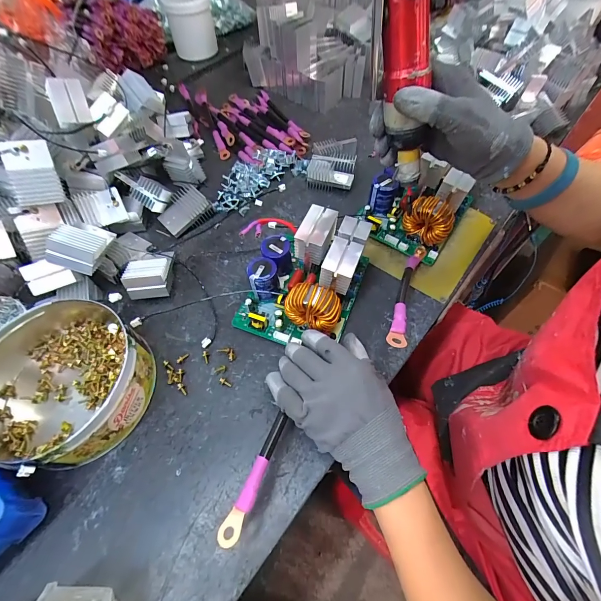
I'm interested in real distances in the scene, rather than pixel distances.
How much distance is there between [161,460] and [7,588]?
0.139 m

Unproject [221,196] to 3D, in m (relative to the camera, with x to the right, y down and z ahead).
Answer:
(-0.117, -0.154, 0.483)

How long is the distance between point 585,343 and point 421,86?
0.774 feet

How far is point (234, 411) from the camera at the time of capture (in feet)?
1.072

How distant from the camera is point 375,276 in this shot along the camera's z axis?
407mm

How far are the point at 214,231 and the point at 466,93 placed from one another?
327 millimetres

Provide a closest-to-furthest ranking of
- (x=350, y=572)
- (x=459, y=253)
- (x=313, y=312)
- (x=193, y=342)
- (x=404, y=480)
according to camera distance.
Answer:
(x=404, y=480) → (x=313, y=312) → (x=193, y=342) → (x=459, y=253) → (x=350, y=572)

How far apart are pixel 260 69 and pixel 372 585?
4.122 ft

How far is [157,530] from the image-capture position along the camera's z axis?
0.278 meters

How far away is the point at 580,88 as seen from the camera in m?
0.607

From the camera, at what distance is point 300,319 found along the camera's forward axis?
0.348m

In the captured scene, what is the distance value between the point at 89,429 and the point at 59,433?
73mm

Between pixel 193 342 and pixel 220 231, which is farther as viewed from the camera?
pixel 220 231

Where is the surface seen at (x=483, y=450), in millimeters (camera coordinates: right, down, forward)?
(159, 130, 283)

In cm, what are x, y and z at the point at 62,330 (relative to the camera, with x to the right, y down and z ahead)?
(-26.9, 3.4, 36.8)

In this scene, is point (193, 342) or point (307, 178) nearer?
point (193, 342)

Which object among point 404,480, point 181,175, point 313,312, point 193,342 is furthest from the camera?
point 181,175

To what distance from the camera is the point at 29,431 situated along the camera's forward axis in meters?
0.317

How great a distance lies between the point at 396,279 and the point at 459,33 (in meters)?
0.532

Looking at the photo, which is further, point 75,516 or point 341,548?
point 341,548

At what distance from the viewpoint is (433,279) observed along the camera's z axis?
0.405 metres

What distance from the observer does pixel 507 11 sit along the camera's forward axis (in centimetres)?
51.8

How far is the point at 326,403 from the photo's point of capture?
27.4 cm
